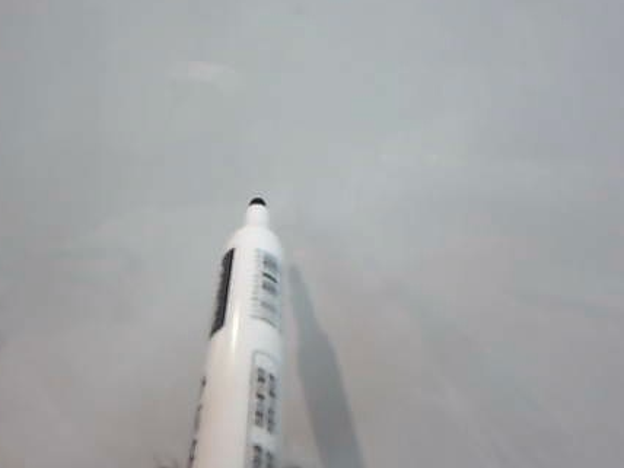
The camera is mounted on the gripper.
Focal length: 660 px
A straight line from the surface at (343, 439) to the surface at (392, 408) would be 2.7 cm long.
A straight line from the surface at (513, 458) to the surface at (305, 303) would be 8.2 cm long.
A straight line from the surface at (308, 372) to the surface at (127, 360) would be 11.4 cm long.
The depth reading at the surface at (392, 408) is 21.5 cm.
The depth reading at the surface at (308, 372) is 23.7 cm.
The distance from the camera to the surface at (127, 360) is 31.1 cm.
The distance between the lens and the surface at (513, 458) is 19.5 cm.
